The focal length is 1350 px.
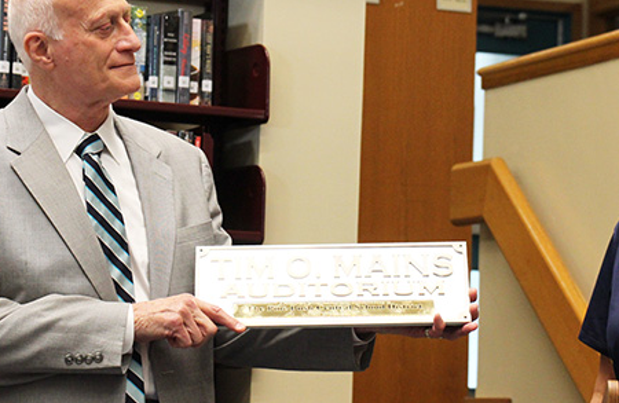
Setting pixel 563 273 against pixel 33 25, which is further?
pixel 563 273

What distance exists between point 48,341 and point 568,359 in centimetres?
318

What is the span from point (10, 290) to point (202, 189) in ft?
1.39

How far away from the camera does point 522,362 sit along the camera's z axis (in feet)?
17.9

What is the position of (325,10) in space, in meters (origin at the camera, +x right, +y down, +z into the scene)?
(0.05, -0.57, 4.02)

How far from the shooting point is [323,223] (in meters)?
3.99

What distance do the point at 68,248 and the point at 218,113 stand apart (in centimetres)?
164

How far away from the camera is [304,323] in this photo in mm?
2180

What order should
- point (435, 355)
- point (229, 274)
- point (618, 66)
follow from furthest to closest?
point (435, 355) > point (618, 66) > point (229, 274)

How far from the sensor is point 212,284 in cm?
221

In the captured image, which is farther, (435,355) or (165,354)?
(435,355)

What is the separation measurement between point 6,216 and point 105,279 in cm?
19

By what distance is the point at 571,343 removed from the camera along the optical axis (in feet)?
16.3

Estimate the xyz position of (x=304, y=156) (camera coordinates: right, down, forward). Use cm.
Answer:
(-1, -13, 397)

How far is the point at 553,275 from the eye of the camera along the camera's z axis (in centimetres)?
513

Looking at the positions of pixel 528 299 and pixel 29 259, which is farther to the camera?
pixel 528 299

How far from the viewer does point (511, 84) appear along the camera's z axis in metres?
5.78

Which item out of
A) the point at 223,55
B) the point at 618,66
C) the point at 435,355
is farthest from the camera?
the point at 435,355

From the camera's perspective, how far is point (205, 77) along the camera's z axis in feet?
13.0

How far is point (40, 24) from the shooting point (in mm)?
2395

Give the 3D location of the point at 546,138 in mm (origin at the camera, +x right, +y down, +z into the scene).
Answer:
(970, -259, 5475)

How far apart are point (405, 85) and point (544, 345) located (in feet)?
5.96

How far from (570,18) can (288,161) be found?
6.29m
